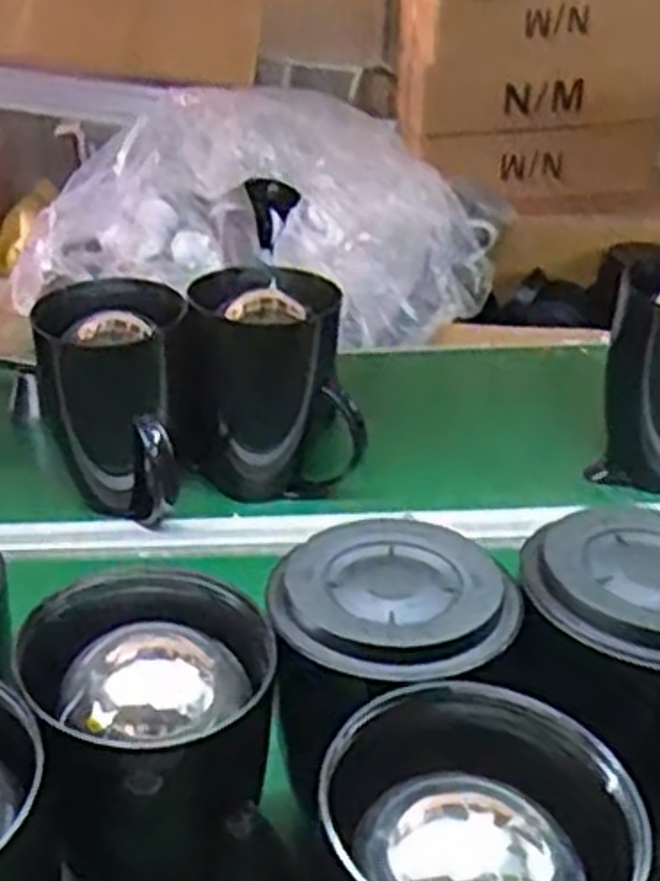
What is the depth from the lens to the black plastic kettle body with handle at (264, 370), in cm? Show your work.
Opposite edges: (266, 266), (266, 501)
Actual size parallel to the image plane ≈ 21.1 cm
Size in pixels = 501 − 266 = 235 px
Focal length ≈ 1030 px
Distance from the camera = focal length × actual size / size in pixels = 1030 × 21.1 / 235 = 92.5 cm
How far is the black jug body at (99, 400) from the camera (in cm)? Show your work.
Opposite edges: (110, 278), (106, 515)
Actual size parallel to the image plane ≈ 20.3 cm
Size in pixels = √((110 − 106)² + (515 − 278)²) = 237 px
Distance from the camera = focal length × actual size / size in pixels = 1030 × 20.3 / 237 = 88.2 cm
